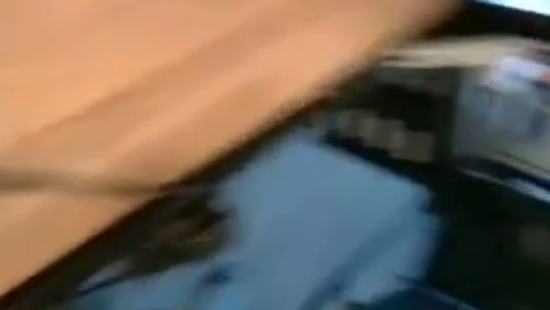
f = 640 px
Q: What distance separates the surface at (195, 124) from the camera? No need to be exact. Use a full sentence.
A: From the viewpoint of this photo, the surface at (195, 124) is 513 mm away.
Q: Between the surface at (195, 124) and the surface at (63, 244), how far is it? No need to be exact. Use a full sentence.
A: The distance separating the surface at (63, 244) and the surface at (195, 124) is roughly 142 mm.
Q: Which one is closer up, the surface at (207, 55) or the surface at (380, 51)? Use a full sentence.
A: Looking at the surface at (207, 55) and the surface at (380, 51), the camera sits closer to the surface at (207, 55).
